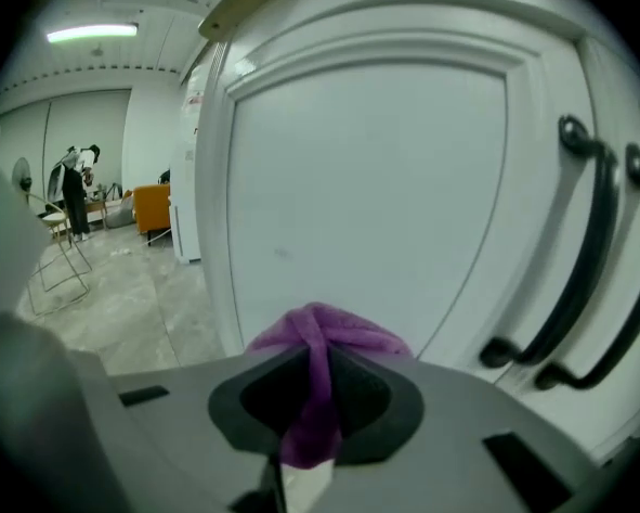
Operator: Estimate depth: the surface at (316,252). In mm, please. Just the number.
Robot: 94
Operator: Check whether the surface at (174,195) lies at a greater depth than the surface at (249,299).
Robot: Yes.
Operator: When you look at this picture and think about how far things are from the camera, which would you say is nearer, the surface at (227,202) or the surface at (352,175)?
Robot: surface at (352,175)
Operator: Say whether the surface at (232,242) is located less than 110 mm from the camera that shot this.
Robot: No.
Operator: Tell me the distance between the surface at (352,175) and the surface at (316,252). In mm, please. Just the number.
Robot: 46
Operator: What's the camera depth reading for the surface at (205,179) (mm)? Just the number.
Robot: 164
